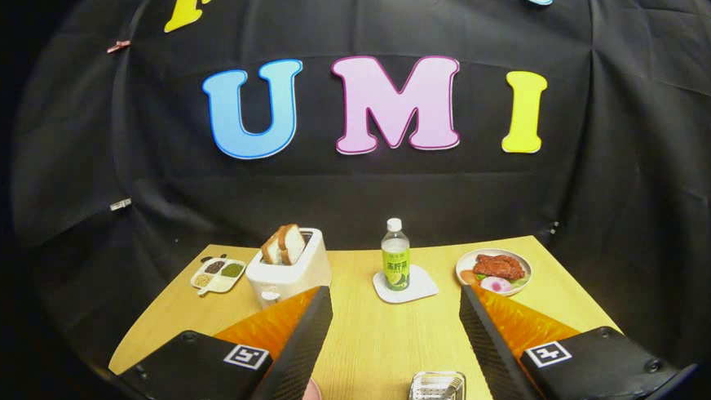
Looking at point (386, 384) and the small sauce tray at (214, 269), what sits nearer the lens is point (386, 384).
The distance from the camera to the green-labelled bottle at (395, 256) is 0.554 metres.
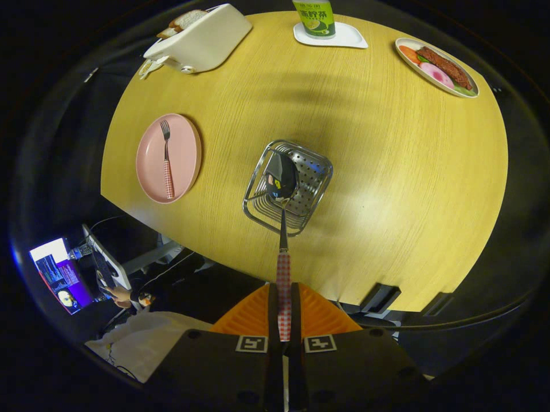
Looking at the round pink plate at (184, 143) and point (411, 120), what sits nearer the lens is point (411, 120).
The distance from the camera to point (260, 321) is 0.084 metres.
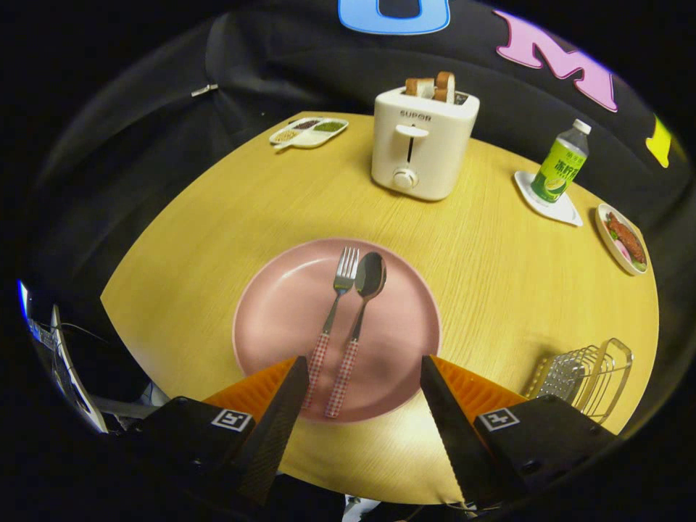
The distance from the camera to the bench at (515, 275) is 0.246 metres.
